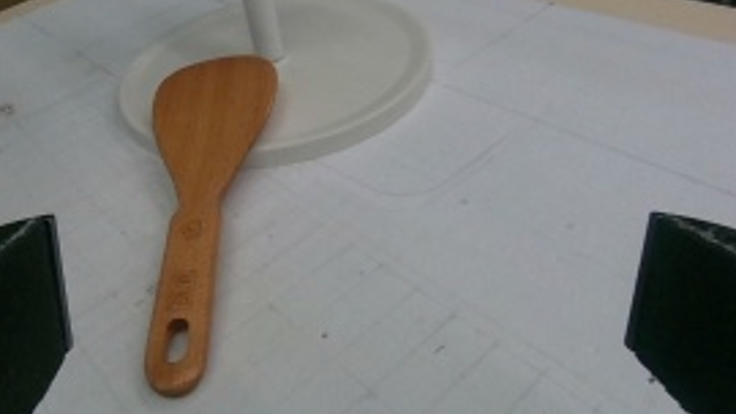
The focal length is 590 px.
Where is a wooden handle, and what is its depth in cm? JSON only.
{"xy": [175, 336], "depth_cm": 24.3}
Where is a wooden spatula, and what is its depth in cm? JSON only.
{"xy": [216, 96], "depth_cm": 34.6}
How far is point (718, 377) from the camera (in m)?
0.074
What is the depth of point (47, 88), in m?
0.442
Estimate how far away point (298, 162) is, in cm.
32.3
